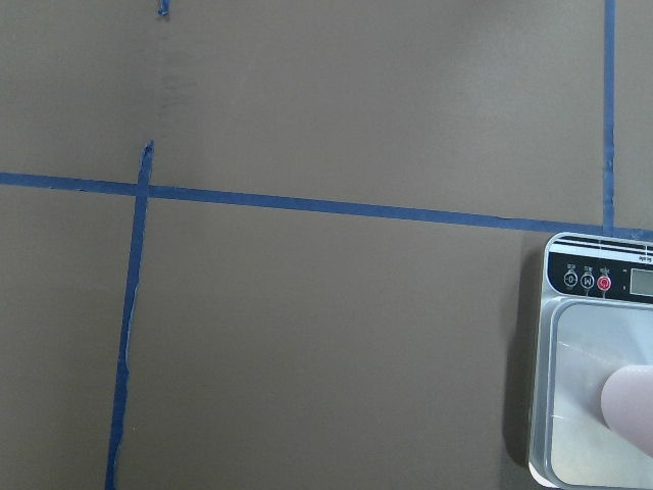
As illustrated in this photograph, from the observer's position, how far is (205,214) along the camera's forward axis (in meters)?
0.391

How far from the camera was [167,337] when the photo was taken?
1.249 feet

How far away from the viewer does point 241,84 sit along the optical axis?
15.82 inches

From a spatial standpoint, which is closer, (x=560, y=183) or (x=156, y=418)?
(x=156, y=418)

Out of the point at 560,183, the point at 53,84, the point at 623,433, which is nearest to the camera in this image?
the point at 623,433

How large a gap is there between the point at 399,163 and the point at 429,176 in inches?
1.09

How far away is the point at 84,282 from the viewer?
379 mm

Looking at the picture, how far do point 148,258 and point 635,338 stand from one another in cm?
39.7

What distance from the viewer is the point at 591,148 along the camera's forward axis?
42.4 cm

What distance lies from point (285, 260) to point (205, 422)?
143mm

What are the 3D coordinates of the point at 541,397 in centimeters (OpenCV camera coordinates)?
(16.9, 11.8, 37.5)

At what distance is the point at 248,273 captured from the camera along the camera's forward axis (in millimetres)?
390

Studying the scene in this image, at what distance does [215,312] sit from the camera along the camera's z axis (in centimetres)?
38.5

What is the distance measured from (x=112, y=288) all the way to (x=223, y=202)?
0.112 meters

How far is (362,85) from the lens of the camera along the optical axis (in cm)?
41.1

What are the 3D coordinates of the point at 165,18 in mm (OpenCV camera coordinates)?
(-136, -194, 401)

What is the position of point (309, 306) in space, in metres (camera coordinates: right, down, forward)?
(-0.014, 0.049, 0.392)

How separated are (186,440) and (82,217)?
0.645 ft

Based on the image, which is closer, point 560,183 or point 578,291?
point 578,291

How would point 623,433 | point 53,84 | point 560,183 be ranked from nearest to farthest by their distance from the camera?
point 623,433 < point 53,84 < point 560,183

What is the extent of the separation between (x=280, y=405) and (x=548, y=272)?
245 millimetres

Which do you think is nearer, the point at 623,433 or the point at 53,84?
the point at 623,433

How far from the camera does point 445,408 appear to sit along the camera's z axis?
395 mm
